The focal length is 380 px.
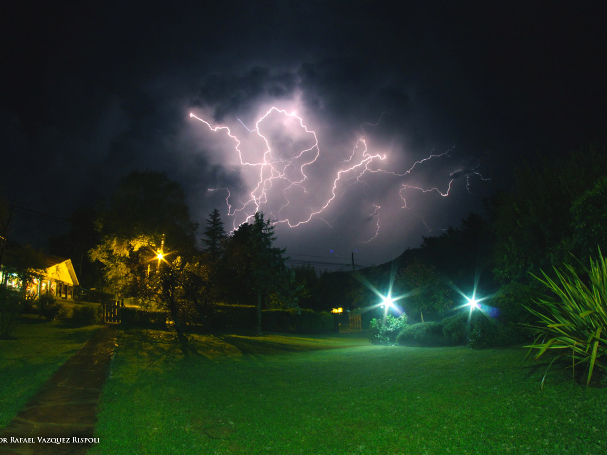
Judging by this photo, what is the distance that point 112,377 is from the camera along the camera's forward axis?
789cm

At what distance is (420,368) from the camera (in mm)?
8193

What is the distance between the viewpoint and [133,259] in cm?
1499

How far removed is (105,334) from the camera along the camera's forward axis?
16.5 m

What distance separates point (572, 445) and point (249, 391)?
504 centimetres

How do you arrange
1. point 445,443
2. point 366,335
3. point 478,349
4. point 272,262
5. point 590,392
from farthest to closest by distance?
point 366,335 > point 272,262 > point 478,349 > point 590,392 > point 445,443

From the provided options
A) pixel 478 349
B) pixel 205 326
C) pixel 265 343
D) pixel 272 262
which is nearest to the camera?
pixel 478 349

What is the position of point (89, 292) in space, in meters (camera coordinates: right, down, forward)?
(-26.14, 7.88, 45.48)

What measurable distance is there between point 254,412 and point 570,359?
4.94 metres

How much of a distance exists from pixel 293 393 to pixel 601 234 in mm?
7897

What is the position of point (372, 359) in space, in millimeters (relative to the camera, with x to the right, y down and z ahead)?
(2029, 3867, 11025)

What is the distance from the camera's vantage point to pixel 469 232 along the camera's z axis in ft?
120

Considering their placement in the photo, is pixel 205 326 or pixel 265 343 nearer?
pixel 265 343

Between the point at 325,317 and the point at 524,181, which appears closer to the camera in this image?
the point at 524,181

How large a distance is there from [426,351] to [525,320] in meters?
3.09

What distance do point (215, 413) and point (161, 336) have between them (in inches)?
461

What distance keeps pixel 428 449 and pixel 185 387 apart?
16.5 feet

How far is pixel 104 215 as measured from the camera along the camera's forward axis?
101 ft

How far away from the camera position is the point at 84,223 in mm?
58075

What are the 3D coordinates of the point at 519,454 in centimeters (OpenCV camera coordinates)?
(202, 212, 352)

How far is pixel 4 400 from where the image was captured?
18.4 feet

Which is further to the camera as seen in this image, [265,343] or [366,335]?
[366,335]

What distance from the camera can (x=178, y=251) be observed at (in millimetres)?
15049
